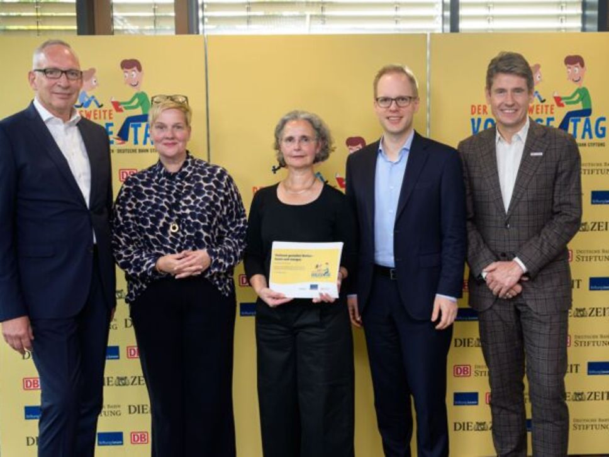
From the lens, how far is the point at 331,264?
2.33 meters

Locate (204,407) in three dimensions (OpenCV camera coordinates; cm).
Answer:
(-45, 81, 251)

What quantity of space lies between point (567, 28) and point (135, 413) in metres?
3.86

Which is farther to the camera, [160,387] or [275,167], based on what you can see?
[275,167]

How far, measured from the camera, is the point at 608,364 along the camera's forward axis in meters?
3.18

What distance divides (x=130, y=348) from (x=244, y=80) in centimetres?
164

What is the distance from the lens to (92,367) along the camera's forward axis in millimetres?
2449

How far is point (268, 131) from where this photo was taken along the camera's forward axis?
3066 millimetres

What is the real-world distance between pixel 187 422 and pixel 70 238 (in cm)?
98

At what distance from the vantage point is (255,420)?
320 centimetres

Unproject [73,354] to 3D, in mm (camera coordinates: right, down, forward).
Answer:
(-966, 527, 2318)

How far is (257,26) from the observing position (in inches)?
156

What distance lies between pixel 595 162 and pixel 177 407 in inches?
102

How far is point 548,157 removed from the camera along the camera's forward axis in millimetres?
2414

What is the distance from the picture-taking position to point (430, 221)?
94.2 inches

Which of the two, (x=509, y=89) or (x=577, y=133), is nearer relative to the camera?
(x=509, y=89)

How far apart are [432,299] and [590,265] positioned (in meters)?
1.32

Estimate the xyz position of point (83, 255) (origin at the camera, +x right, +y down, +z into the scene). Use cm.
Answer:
(-92, 11, 232)

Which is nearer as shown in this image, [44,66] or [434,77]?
[44,66]

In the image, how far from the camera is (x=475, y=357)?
10.4ft

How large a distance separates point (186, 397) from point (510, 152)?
184 cm
